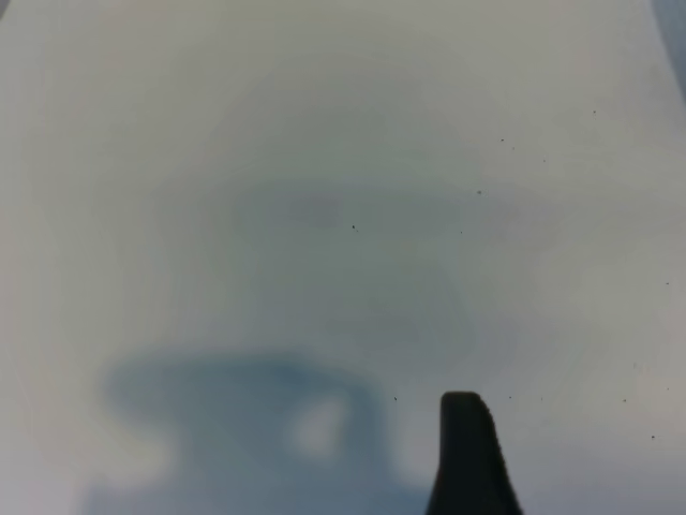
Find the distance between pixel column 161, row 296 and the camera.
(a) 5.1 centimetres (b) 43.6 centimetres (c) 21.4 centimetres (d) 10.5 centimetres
c
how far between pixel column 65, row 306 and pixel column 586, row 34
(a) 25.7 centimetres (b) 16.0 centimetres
a
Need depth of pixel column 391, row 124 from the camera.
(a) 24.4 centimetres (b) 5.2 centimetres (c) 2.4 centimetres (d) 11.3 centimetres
a
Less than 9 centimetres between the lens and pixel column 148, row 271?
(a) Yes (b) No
b
